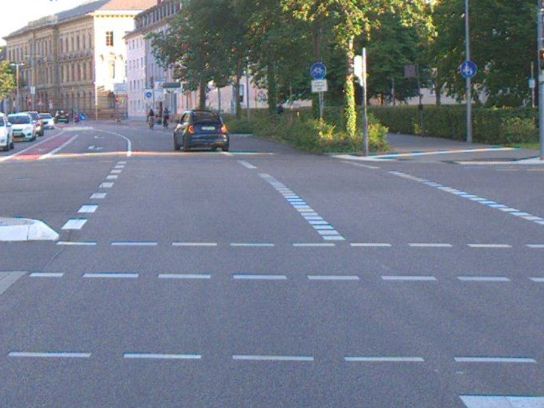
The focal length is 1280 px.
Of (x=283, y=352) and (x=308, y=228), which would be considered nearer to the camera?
(x=283, y=352)

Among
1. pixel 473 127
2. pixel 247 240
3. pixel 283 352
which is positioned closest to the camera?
pixel 283 352

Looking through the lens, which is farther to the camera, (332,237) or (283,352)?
(332,237)

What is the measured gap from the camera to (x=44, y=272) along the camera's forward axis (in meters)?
12.1

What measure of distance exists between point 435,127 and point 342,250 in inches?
1608

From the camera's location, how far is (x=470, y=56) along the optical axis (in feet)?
183

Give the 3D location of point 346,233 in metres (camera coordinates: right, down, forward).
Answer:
(0.93, 0.35, 16.27)

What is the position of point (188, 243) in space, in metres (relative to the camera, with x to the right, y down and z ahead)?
(-0.97, 0.44, 15.08)

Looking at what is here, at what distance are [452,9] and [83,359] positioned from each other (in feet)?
153

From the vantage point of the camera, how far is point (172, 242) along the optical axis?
1521 centimetres

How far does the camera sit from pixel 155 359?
26.2ft

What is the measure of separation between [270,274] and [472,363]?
14.6 feet

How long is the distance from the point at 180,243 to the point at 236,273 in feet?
9.24

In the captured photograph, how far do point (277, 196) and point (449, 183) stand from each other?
15.3 ft

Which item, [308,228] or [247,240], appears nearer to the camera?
[247,240]

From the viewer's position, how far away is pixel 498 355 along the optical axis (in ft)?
27.2

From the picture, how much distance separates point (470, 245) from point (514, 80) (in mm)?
34292

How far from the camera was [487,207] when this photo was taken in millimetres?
20382

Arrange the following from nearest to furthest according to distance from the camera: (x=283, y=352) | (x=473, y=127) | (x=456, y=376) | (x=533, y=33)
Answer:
(x=456, y=376), (x=283, y=352), (x=533, y=33), (x=473, y=127)

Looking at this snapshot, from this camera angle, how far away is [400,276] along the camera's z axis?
12152mm

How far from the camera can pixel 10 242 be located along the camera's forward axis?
1515cm

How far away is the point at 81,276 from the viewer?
1194cm

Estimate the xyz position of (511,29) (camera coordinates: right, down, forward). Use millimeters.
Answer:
(8423, -5863, 45146)
